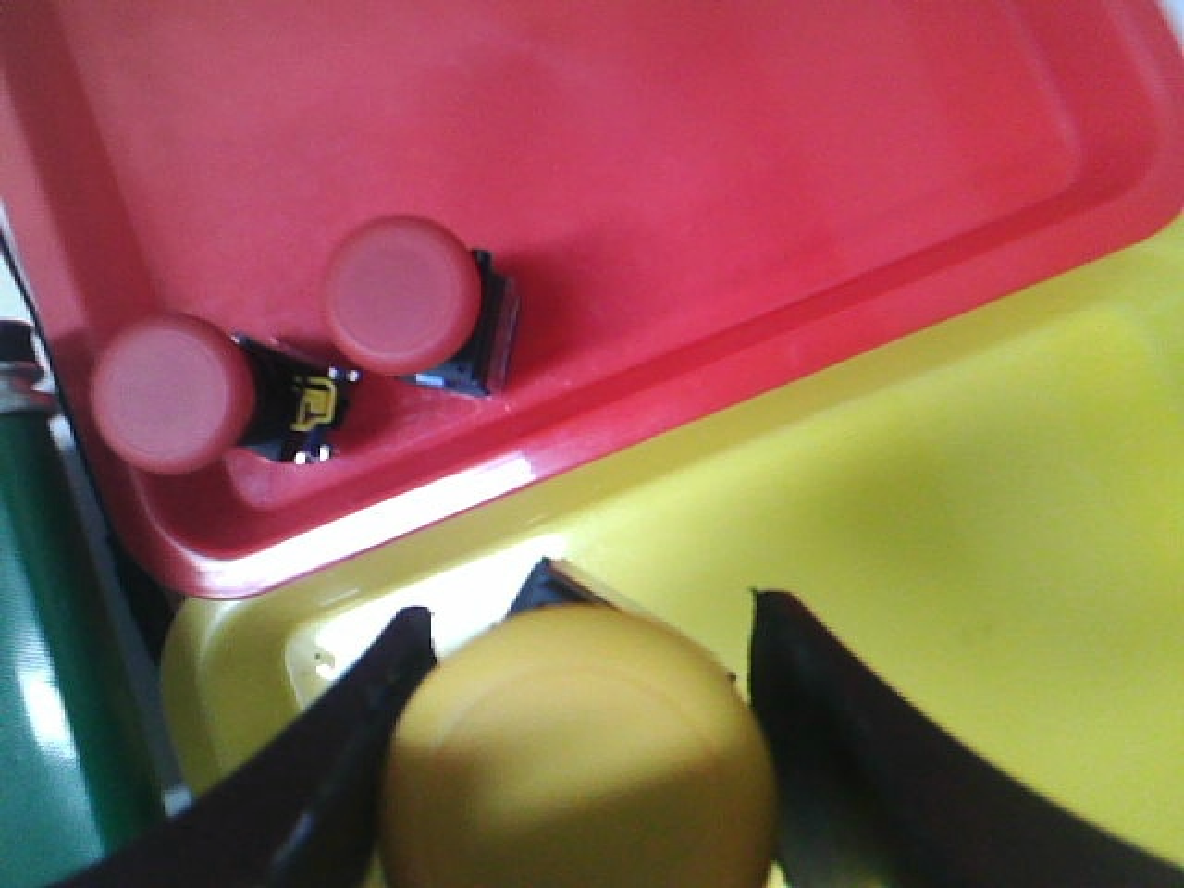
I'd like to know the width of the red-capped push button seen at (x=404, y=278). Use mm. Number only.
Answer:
36
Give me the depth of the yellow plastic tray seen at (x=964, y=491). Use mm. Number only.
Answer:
275
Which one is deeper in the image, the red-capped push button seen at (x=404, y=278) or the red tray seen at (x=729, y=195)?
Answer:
red tray
